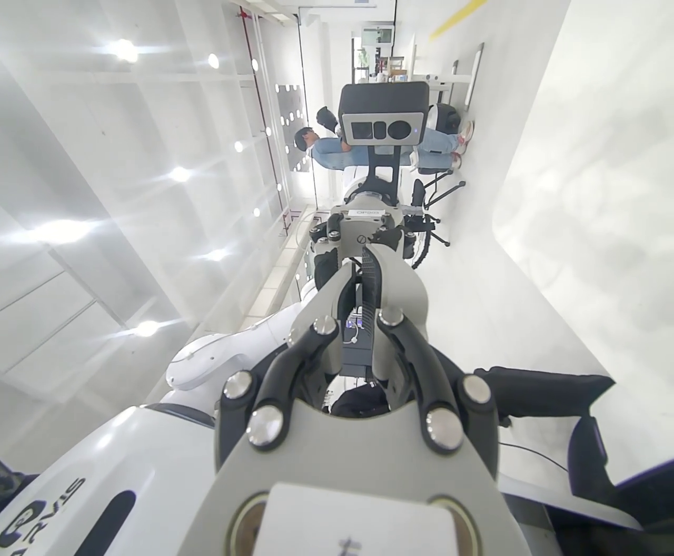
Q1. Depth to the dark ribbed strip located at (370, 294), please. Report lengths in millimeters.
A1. About 117 mm.

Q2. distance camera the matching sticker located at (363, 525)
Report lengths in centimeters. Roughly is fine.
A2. About 4 cm.

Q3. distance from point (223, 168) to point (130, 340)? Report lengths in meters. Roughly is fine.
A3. approx 3.43 m

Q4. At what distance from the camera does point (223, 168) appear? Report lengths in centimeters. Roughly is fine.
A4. Roughly 485 cm from the viewpoint.

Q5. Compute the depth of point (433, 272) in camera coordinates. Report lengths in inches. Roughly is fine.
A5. About 120 in from the camera.

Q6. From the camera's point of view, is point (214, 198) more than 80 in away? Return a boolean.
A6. true

